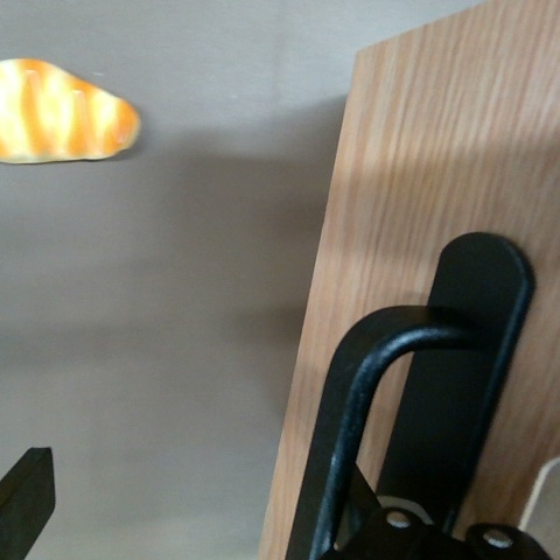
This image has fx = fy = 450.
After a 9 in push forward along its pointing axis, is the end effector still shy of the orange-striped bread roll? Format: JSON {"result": false}
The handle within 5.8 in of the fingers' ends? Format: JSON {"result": true}
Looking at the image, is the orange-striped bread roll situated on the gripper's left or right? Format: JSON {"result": "left"}
